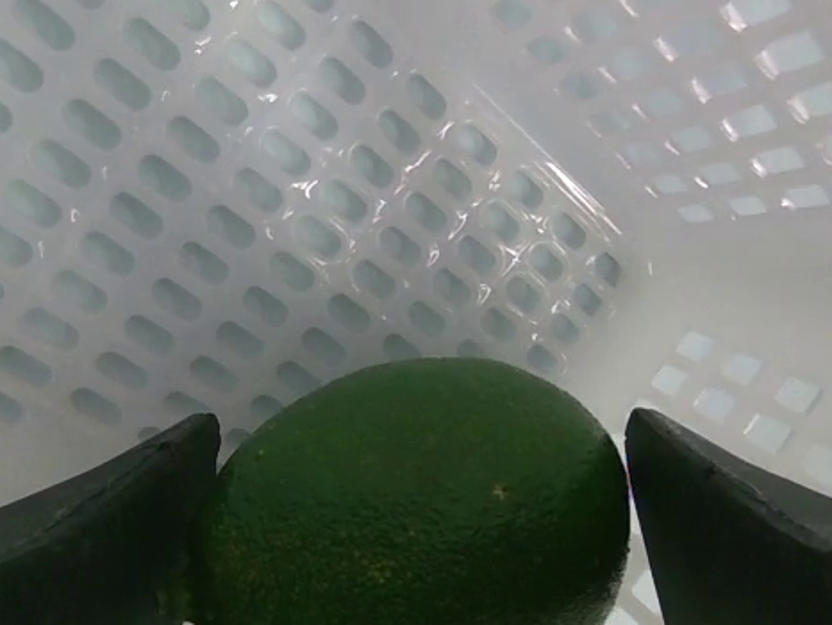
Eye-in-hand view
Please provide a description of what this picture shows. A rounded, dark green object resembling an avocado or a lime is held between two dark gripper fingers above a white perforated plastic basket.
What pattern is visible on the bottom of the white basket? It has rows of elongated, rounded slots.
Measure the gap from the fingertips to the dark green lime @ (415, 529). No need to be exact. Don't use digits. Two inches
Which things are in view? A green fruit-like object, two gripper fingers and a white basket.
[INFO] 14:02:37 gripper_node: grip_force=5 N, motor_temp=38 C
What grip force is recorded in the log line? 5 N
